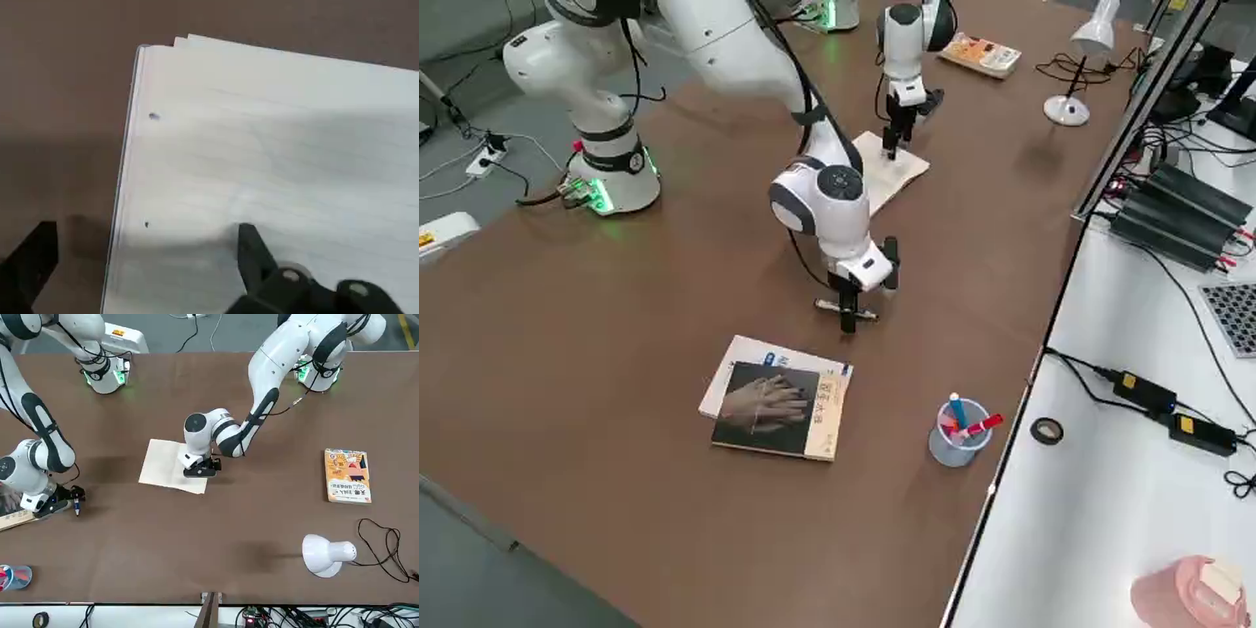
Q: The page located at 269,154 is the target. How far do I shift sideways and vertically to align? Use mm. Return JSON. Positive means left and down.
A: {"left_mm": -56, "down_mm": -40}
